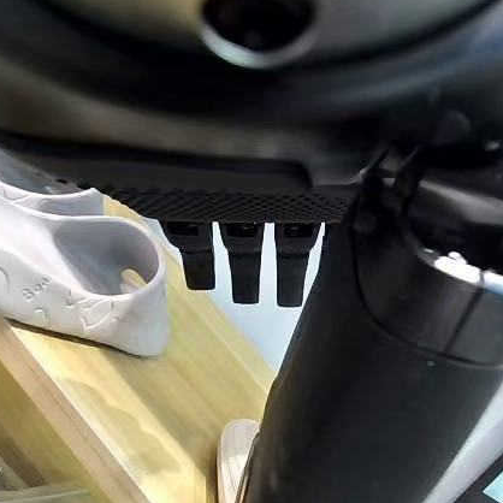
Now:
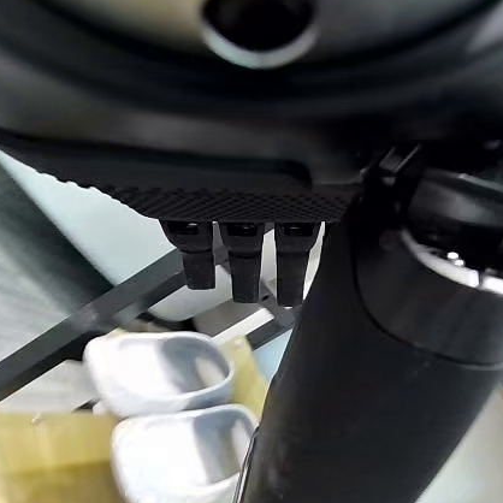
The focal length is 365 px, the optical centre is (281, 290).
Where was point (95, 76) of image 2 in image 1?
on the gripper
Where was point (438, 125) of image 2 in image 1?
on the gripper
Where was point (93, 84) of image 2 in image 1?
on the gripper
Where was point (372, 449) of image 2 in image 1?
on the gripper
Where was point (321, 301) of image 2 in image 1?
on the gripper
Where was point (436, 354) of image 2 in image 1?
on the gripper
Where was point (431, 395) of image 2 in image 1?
on the gripper
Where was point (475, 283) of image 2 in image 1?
on the gripper
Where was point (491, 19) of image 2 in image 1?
on the gripper
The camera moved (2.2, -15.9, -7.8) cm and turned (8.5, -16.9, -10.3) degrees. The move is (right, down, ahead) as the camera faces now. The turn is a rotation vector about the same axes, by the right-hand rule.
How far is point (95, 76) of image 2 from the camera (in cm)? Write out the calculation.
Same point in image 1: it moves with the camera, so can't triangulate
Depth ≈ 4.6 cm
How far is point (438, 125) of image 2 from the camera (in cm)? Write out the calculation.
Same point in image 1: it moves with the camera, so can't triangulate
Depth ≈ 5.1 cm
